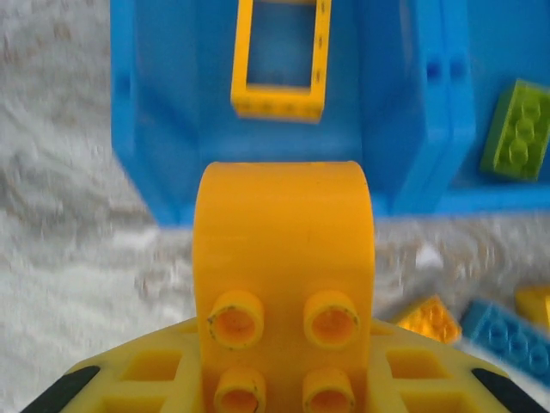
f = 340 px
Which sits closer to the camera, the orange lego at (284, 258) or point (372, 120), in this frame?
orange lego at (284, 258)

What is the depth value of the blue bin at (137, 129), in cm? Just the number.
15.6

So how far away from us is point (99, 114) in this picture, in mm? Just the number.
266

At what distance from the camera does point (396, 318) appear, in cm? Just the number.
24.8

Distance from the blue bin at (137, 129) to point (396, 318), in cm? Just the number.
21.4

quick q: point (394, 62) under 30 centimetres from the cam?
yes

